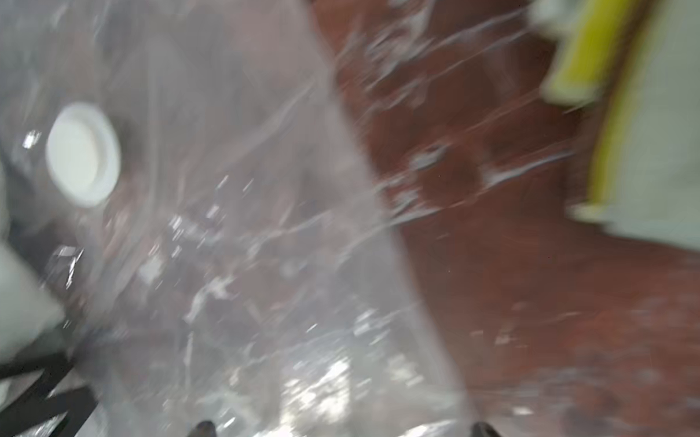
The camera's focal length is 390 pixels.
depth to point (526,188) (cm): 16
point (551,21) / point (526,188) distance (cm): 6
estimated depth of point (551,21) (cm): 13
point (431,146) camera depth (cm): 17
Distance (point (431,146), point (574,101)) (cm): 5
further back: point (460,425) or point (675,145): point (460,425)
